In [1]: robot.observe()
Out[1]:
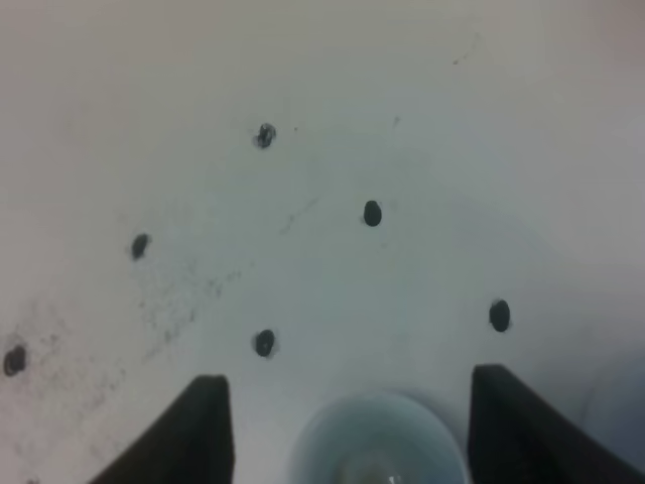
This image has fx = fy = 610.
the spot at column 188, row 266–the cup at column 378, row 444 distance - 4.3 inches
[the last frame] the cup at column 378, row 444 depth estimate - 8.7 inches
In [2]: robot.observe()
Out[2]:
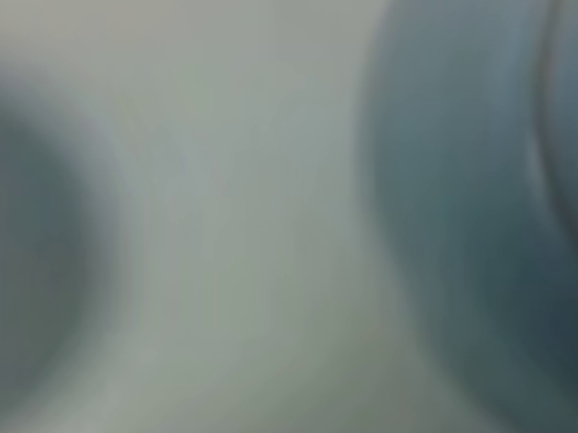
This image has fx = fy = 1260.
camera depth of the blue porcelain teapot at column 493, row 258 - 6.8 inches
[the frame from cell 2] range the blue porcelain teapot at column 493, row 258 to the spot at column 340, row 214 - 0.8 inches
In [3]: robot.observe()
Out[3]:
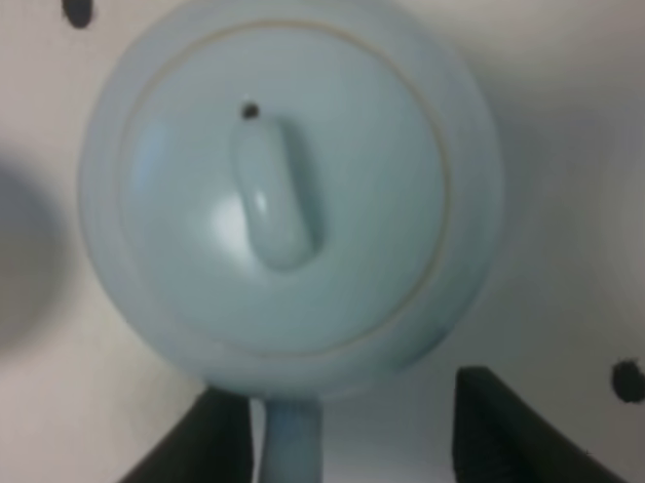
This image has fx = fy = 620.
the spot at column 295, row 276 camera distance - 3.4 inches
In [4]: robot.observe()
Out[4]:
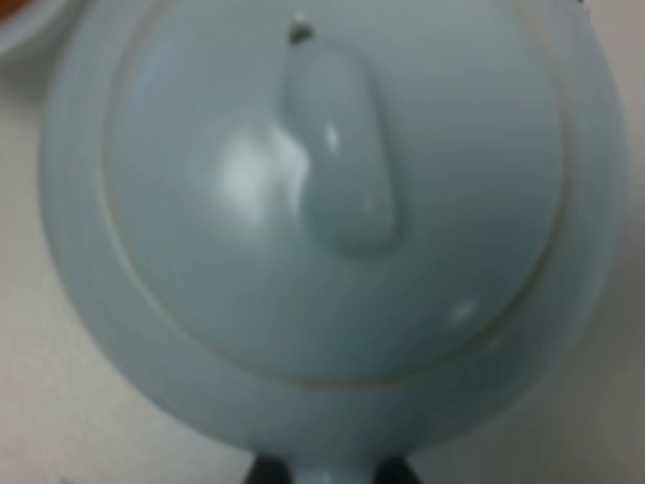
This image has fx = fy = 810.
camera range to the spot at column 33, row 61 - 6.5 inches
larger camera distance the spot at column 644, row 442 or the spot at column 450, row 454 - The spot at column 450, row 454
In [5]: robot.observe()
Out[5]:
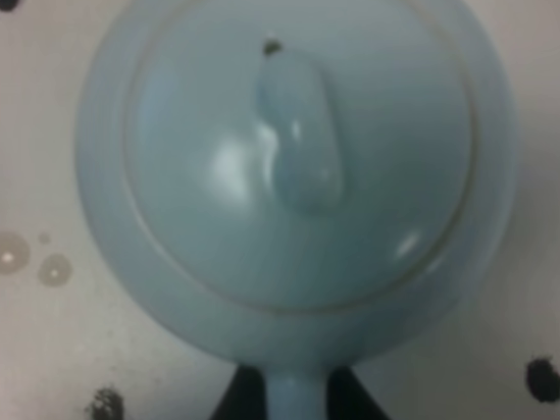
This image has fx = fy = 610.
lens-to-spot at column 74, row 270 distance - 5.9 inches
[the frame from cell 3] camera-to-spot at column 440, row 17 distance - 6.1 inches
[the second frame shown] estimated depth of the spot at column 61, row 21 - 6.8 inches
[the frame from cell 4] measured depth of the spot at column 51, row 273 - 6.3 inches
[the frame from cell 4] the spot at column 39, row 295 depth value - 6.3 inches
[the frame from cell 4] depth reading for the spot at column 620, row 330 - 6.6 inches
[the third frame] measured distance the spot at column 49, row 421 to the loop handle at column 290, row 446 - 3.5 inches
